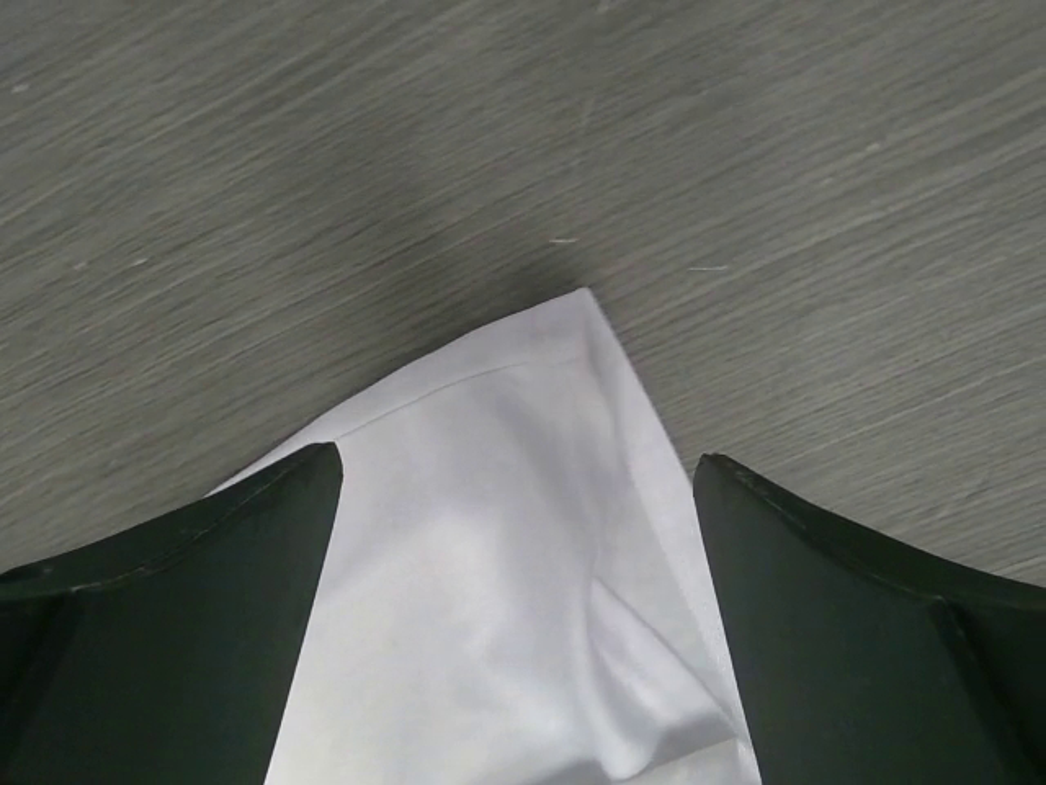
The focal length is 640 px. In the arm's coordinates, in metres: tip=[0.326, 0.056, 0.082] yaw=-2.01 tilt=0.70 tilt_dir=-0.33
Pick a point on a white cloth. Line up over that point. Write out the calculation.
White cloth: at (517, 628)
Spot straight below the gripper: (535, 409)
Error right in the picture ≈ -0.006 m
Error up in the picture ≈ -0.084 m
Picture right, in the arm's axes = (cos(yaw), sin(yaw)) = (cos(-2.01), sin(-2.01)) = (-0.425, -0.905)
Picture up, in the arm's axes = (-sin(yaw), cos(yaw)) = (0.905, -0.425)
Move = error right · picture right + error up · picture up = -0.006 · (-0.425, -0.905) + (-0.084) · (0.905, -0.425) = (-0.073, 0.041) m
New position = tip + move = (0.326, 0.056) + (-0.073, 0.041) = (0.253, 0.097) m
Length of the move = √((-0.073)² + 0.041²) = 0.084 m
Lined up before moving (within 0.02 m)? 0.084 ≥ 0.02, so no
